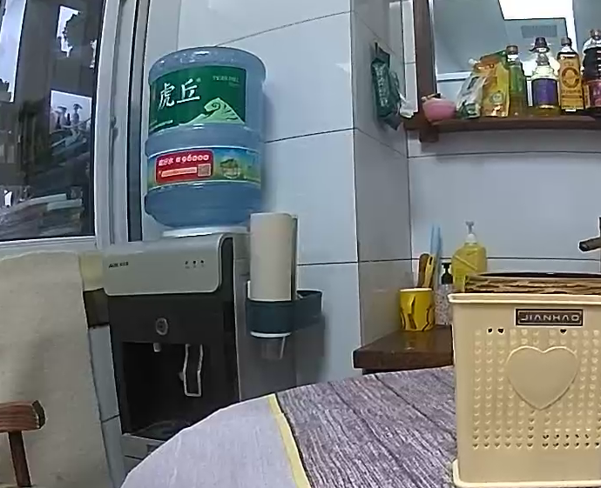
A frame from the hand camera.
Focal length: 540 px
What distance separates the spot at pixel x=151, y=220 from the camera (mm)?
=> It's about 1224mm away.
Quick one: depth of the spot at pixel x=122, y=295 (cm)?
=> Approximately 107.0cm.
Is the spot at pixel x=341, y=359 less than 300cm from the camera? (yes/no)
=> Yes.
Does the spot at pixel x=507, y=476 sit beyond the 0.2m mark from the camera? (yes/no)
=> Yes.
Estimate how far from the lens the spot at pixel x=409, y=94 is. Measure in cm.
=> It's 149.2cm away.
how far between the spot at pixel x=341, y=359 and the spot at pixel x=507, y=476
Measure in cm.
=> About 79.8cm.
